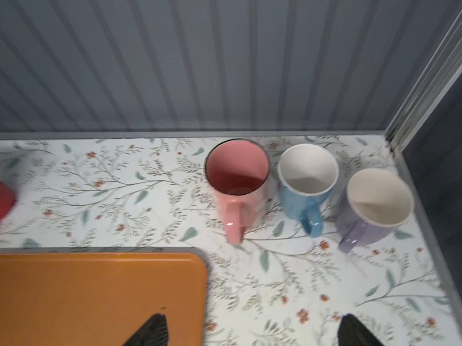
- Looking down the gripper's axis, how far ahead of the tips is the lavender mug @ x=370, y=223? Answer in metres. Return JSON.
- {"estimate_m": 0.181}
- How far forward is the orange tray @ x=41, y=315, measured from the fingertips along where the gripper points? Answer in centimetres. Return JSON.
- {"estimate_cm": 15.3}
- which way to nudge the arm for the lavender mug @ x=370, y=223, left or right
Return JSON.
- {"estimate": "right"}
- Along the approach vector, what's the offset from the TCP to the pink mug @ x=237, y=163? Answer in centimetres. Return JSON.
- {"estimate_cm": 27.0}
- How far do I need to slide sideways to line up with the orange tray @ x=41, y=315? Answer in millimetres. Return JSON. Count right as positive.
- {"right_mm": -291}
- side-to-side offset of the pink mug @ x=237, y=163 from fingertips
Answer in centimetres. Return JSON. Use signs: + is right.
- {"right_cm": -2.1}
